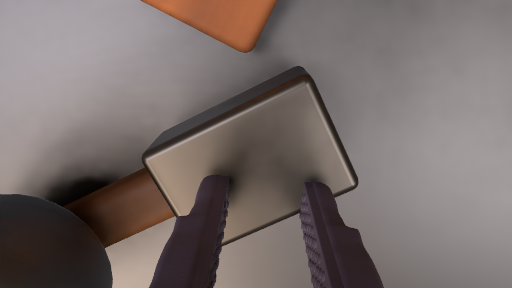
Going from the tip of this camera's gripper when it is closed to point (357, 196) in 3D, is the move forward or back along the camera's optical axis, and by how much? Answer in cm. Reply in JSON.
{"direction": "forward", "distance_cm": 5.2}

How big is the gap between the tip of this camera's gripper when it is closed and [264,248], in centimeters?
7.4

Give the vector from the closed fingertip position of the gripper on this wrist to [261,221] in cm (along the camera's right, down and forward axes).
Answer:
(-0.1, 1.1, 0.4)

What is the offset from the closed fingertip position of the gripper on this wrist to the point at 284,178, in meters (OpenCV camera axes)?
(0.008, -0.008, -0.003)

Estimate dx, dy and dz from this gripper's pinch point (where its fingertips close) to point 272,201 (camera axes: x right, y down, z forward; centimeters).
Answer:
(0.3, 0.2, 0.1)

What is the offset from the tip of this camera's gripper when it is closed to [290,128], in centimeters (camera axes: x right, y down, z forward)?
(1.0, -2.9, -0.9)

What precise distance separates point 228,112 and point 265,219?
5.0cm

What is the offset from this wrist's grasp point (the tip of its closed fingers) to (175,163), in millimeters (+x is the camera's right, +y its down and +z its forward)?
(-38, -14, -4)

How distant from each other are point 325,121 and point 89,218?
5.02 inches

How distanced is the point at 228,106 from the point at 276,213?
0.167 feet

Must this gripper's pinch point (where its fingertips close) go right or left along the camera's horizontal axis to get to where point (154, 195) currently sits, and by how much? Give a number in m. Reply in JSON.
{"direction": "left", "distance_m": 0.054}

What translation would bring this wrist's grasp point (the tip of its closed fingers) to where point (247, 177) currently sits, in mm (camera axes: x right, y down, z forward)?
(-7, -8, -2)

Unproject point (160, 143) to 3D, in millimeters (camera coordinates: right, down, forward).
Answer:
(-40, 0, 164)

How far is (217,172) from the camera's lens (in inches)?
6.45

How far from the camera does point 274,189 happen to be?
0.544 ft

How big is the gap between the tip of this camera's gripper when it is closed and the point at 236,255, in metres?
0.079

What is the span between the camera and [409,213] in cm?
22.1

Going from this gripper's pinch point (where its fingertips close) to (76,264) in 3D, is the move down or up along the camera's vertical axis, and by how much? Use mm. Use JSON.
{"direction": "down", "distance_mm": 28}

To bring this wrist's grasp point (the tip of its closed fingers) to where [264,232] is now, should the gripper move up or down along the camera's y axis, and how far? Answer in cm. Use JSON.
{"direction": "down", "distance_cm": 2.9}

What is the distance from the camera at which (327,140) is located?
15.9 centimetres
